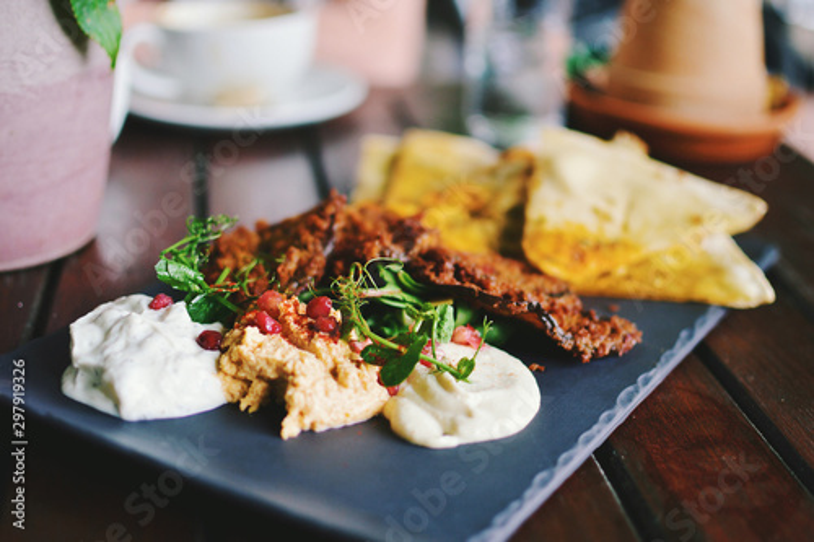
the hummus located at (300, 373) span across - 59 millimetres
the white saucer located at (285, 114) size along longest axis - 146 millimetres
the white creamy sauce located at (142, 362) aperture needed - 53 millimetres
